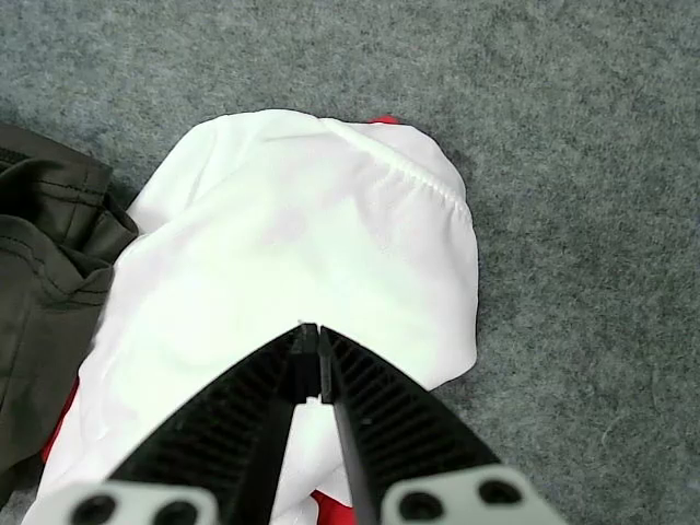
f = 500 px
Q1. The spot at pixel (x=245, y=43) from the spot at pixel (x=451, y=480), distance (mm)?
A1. 234 millimeters

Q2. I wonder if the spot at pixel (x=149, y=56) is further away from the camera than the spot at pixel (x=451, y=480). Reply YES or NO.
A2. YES

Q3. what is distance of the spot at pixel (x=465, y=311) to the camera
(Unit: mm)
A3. 204 millimeters

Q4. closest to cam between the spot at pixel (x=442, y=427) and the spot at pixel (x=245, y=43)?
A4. The spot at pixel (x=442, y=427)

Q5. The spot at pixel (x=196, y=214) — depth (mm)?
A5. 223 millimeters

